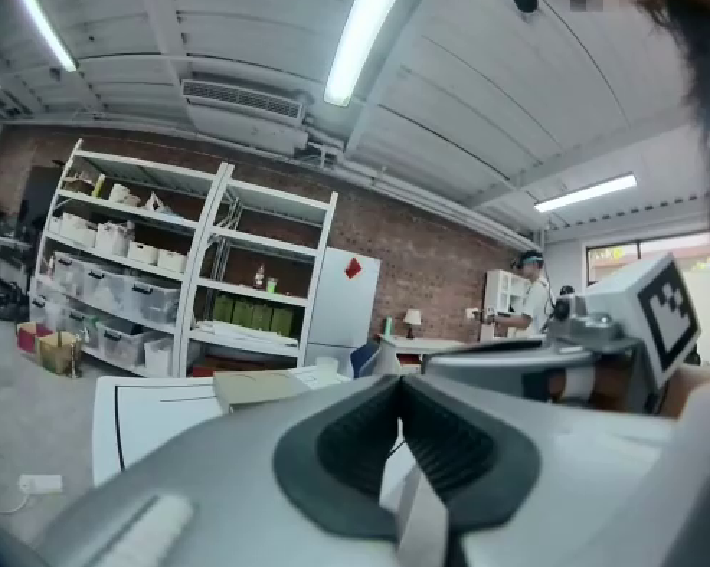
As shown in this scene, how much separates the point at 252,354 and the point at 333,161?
2.235m

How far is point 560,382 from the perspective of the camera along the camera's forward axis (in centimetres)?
8.8

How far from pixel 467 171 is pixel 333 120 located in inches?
67.28

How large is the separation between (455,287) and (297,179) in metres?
2.584

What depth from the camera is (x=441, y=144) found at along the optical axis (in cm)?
194.4

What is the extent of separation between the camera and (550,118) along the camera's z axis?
1102 mm

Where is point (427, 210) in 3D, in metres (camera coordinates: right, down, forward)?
(1.007, -1.039, 2.858)

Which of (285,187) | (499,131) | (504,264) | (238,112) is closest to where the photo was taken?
(499,131)

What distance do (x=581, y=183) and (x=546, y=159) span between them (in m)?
0.721

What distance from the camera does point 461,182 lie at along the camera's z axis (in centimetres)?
249.4

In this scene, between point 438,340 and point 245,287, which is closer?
point 245,287

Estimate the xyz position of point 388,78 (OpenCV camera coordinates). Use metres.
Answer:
(0.183, -1.517, 1.207)

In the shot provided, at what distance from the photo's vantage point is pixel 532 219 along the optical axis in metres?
2.788

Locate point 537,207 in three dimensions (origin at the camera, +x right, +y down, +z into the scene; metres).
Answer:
(2.155, -0.895, 1.936)

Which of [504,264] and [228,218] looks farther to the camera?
[504,264]

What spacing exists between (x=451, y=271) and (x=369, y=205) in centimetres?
151.2

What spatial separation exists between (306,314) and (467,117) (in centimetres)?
226.6

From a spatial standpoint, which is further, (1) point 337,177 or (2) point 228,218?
(1) point 337,177

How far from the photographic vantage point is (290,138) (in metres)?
1.969

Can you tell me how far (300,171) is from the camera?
7.919 ft

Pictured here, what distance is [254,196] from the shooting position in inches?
74.10

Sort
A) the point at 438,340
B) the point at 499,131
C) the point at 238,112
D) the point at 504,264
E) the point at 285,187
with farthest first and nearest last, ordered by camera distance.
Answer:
1. the point at 504,264
2. the point at 438,340
3. the point at 285,187
4. the point at 238,112
5. the point at 499,131

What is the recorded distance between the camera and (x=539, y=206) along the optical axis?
1.902 meters
